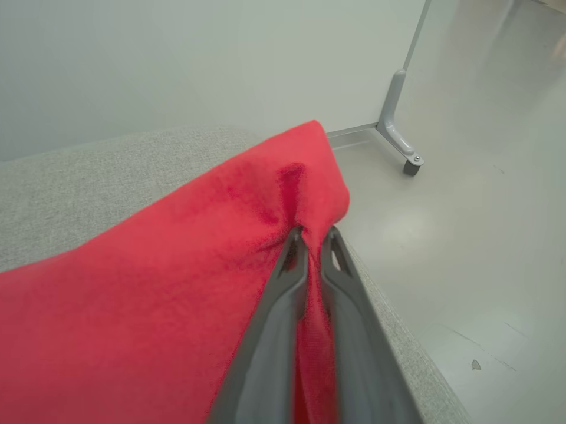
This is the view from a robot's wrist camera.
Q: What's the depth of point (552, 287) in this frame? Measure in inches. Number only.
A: 22.7
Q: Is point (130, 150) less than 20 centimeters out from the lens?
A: nope
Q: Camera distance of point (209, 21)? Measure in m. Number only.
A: 0.534
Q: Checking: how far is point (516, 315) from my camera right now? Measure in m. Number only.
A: 0.534
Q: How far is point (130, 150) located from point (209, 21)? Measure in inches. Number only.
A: 14.2
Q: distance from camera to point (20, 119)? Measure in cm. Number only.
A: 52.3
